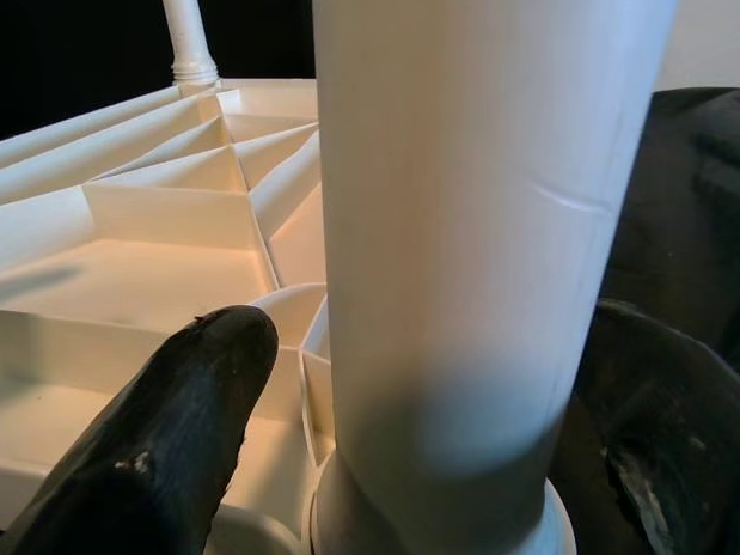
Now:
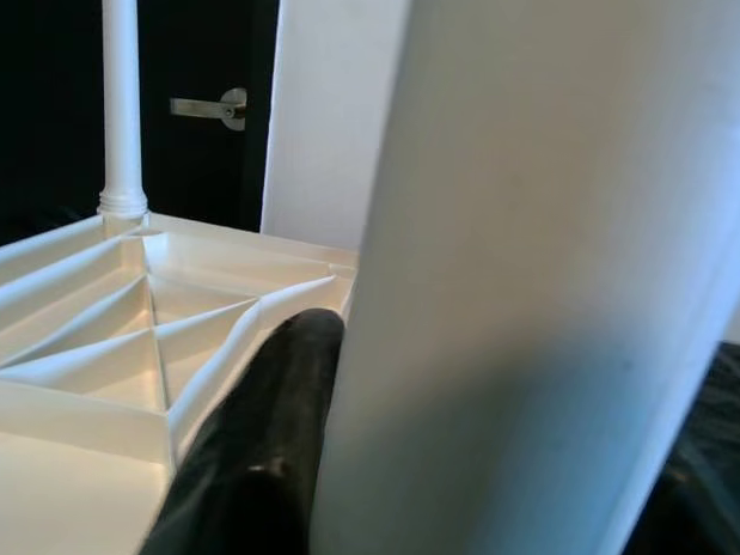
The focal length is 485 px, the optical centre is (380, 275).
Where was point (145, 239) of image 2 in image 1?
[219, 95]
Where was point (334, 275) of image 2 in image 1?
hidden
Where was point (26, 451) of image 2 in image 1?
[138, 242]
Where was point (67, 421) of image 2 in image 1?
[165, 214]
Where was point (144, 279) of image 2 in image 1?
[220, 118]
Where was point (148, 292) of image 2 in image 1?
[226, 131]
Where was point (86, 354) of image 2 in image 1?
[174, 168]
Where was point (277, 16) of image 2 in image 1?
out of view
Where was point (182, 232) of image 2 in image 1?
[252, 87]
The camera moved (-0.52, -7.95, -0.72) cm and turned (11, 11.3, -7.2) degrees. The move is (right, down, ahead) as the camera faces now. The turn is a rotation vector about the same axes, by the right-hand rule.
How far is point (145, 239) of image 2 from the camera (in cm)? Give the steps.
Same point in image 1: (219, 95)
Lens distortion: small
With the camera's turn undone = (219, 95) rotated by (-11, -11.3, 7.2) degrees = (137, 160)
Parallax in y = 160 - 239 = -79 px
Pixels from centre = 160 - 275 = -115 px
Depth = (focal length · move down - pixels from centre · move ahead) / parallax = (485 · (-7.95) - (-115) · (-0.72)) / (-79) = (-3855.75 - 82.8) / (-79) = -3938.55 / (-79) = 49.9 cm
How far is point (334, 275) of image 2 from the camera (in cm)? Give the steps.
Same point in image 1: hidden, so can't triangulate
Depth ≈ 48.9 cm
